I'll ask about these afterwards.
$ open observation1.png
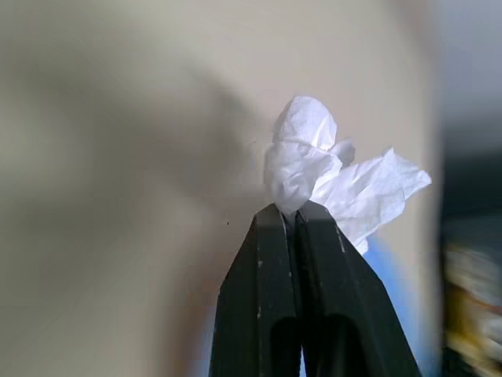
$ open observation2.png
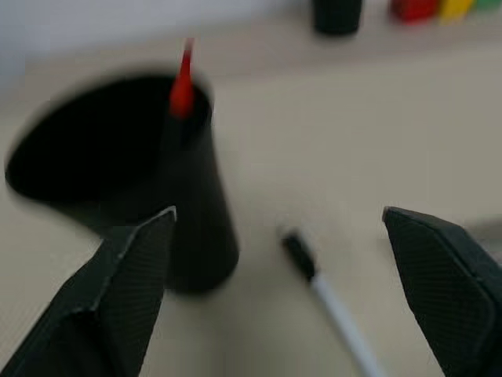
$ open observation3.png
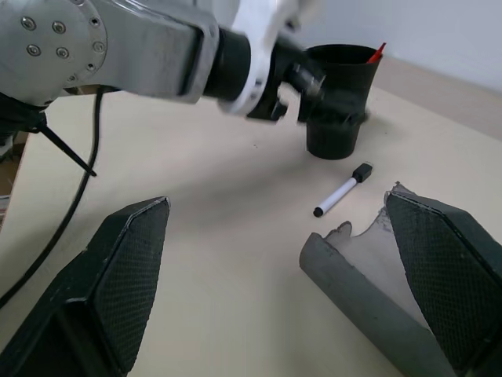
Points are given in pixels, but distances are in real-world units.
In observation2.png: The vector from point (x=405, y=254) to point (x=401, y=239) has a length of 0.004 m.
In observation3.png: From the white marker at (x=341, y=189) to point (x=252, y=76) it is 0.153 m.
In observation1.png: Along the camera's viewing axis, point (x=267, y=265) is 0.066 m out.
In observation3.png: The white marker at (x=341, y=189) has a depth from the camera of 0.306 m.
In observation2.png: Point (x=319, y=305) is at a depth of 0.176 m.
